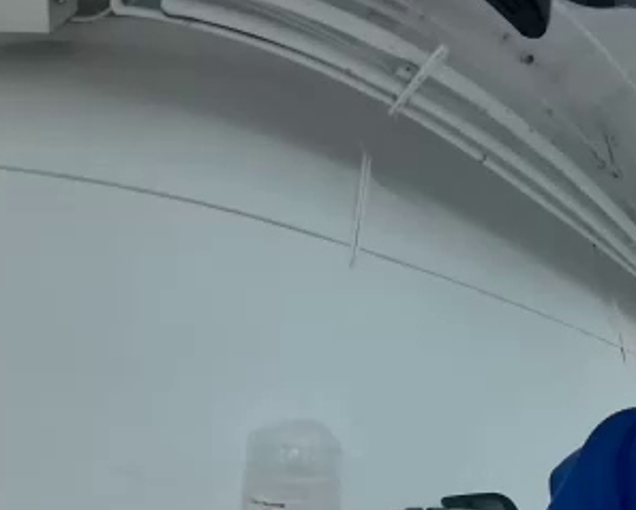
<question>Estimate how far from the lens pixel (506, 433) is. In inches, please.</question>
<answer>It's about 42.6 inches away.</answer>
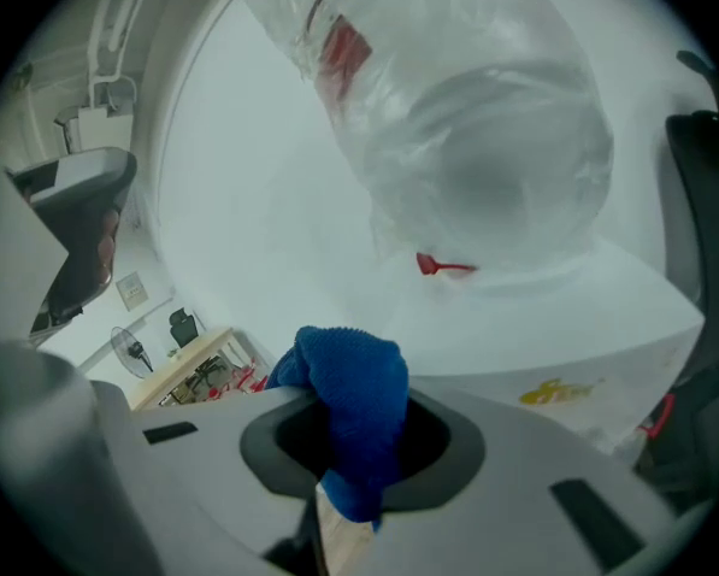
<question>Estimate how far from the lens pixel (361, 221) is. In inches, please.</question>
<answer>It's about 13.8 inches away.</answer>
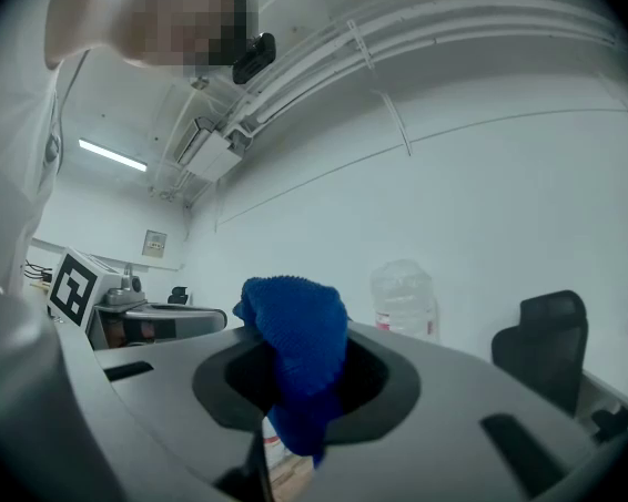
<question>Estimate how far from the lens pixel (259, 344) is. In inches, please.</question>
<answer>It's about 2.9 inches away.</answer>
